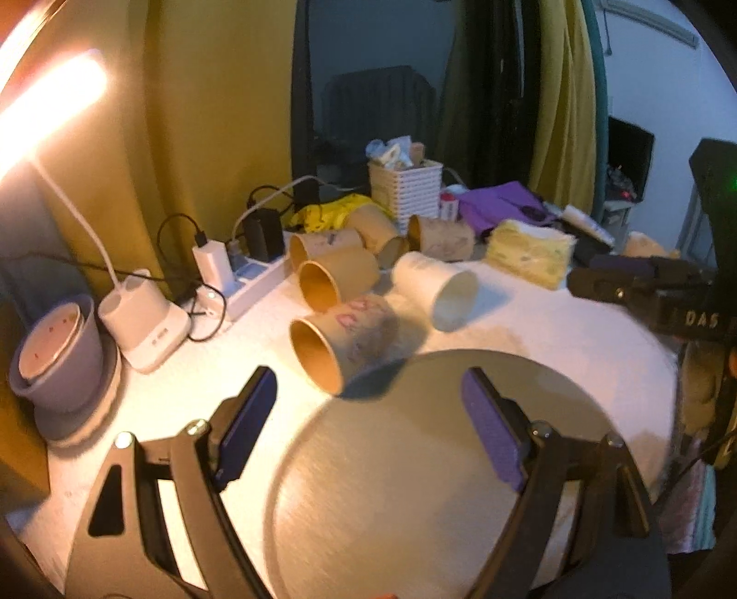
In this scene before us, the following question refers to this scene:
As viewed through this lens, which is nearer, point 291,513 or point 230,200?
point 291,513

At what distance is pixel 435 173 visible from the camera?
0.427 meters

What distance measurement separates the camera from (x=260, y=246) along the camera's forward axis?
14.19 inches

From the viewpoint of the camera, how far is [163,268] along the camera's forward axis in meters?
0.297

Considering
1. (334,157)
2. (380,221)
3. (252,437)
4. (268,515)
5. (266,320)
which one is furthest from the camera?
(334,157)

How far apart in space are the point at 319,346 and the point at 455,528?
19.3 cm

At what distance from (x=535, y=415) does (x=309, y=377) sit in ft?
0.686

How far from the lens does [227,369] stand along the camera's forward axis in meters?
0.263

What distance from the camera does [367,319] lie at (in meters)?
0.238

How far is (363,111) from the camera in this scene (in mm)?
535

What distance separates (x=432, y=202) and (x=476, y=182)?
750mm

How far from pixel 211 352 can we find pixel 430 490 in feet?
0.860

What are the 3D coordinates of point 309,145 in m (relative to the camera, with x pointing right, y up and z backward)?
(-0.092, 0.249, -0.403)

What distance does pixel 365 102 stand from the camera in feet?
1.726

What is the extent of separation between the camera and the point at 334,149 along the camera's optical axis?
513mm

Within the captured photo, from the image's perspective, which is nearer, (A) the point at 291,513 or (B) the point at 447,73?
(A) the point at 291,513

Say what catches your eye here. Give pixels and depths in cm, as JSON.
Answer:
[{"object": "brown printed cup", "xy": [341, 343], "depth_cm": 21.4}]

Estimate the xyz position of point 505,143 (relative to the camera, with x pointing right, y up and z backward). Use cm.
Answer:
(54.4, 60.5, -88.4)
